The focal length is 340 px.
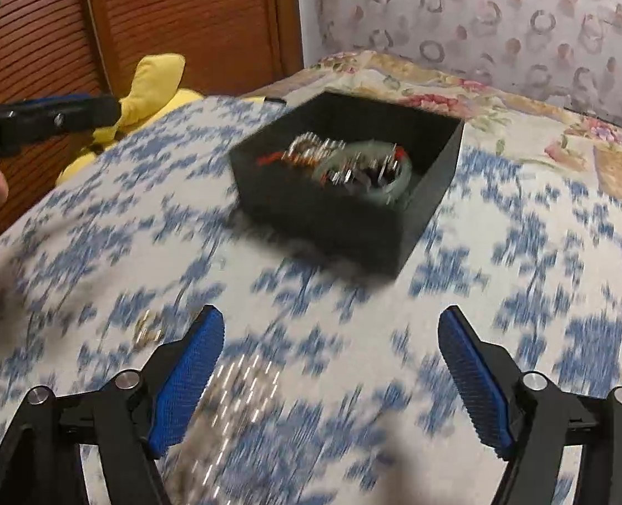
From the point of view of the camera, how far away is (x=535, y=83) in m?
1.445

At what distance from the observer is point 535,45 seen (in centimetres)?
130.1

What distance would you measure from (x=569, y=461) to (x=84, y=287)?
1.085 feet

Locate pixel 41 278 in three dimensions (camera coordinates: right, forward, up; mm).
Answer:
(-236, 230, -29)

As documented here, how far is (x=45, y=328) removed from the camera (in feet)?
0.642

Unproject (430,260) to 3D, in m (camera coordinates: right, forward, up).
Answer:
(0.077, 0.212, -0.006)

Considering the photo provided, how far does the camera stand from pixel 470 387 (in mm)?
83

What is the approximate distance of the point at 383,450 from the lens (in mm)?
137

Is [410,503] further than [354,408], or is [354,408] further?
[354,408]

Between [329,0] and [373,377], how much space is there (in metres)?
2.312

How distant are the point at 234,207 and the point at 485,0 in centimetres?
193.3

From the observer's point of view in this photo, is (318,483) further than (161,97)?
No

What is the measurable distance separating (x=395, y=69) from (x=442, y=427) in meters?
1.350

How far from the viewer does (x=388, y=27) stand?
5.615 feet

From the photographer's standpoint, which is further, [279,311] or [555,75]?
[555,75]

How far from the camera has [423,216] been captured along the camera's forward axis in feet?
0.675

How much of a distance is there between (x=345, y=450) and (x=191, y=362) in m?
0.096

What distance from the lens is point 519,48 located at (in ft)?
4.494

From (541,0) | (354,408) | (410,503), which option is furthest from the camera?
(541,0)

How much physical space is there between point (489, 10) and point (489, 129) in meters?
1.117

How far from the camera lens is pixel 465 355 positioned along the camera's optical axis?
8.9 cm

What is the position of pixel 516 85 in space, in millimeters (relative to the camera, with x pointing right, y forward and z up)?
(1175, 1522, 942)

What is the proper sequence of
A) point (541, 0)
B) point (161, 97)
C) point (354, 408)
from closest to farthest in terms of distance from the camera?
point (354, 408), point (161, 97), point (541, 0)
